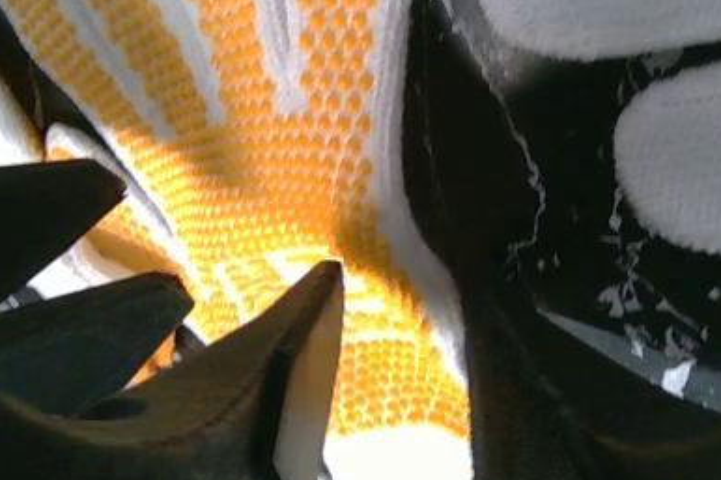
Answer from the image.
- TCP to the glove at x=230, y=47 along tool axis (cm): 2.9
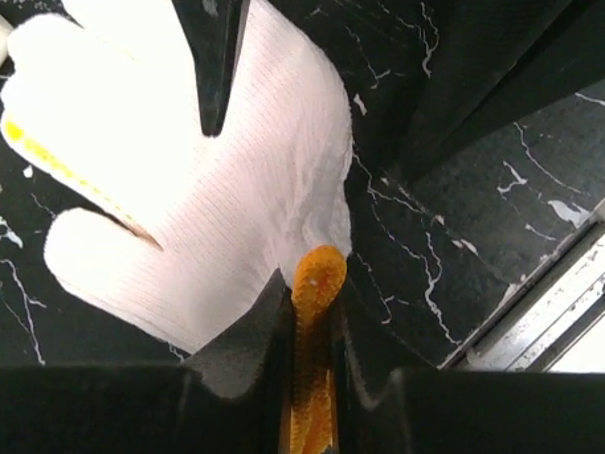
- TCP to the white knit glove along tool axis (cm): 5.0
